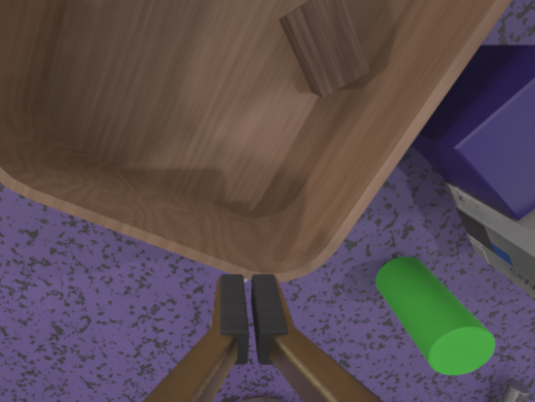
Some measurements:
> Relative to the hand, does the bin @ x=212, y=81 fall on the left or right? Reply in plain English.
Aligning the TCP with the bin @ x=212, y=81 requires a shift to the left.
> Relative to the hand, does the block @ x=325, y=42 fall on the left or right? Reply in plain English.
Aligning the TCP with the block @ x=325, y=42 requires a shift to the right.
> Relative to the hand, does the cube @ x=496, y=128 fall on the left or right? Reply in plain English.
Aligning the TCP with the cube @ x=496, y=128 requires a shift to the right.
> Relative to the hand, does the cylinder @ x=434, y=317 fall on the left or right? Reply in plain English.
Aligning the TCP with the cylinder @ x=434, y=317 requires a shift to the right.
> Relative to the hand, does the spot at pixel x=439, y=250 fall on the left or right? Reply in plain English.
Aligning the TCP with the spot at pixel x=439, y=250 requires a shift to the right.
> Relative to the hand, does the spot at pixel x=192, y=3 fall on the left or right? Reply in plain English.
Aligning the TCP with the spot at pixel x=192, y=3 requires a shift to the left.
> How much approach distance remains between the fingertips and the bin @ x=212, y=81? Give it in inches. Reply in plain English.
The remaining forward travel before the fingers are even with the bin @ x=212, y=81 is 2.7 inches.
